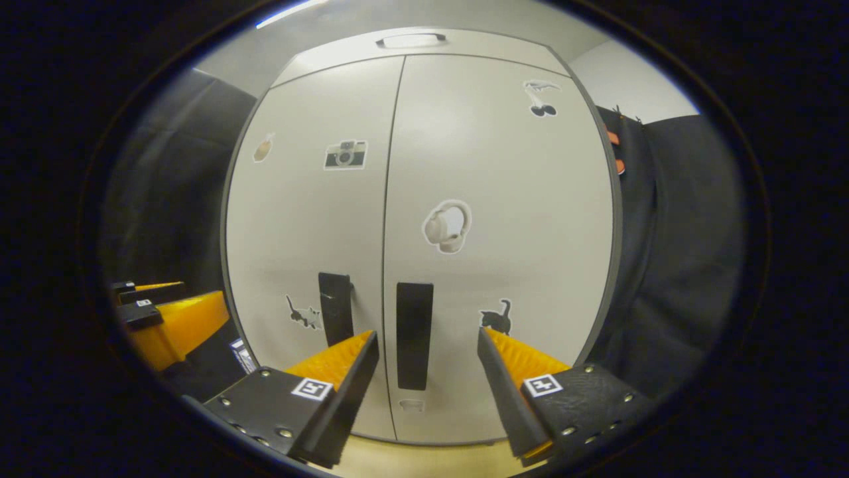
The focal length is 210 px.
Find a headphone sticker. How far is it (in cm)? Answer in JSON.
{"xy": [446, 224], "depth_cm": 17.6}
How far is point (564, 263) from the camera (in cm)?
16.8
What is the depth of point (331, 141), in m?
0.182
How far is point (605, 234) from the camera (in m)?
0.163
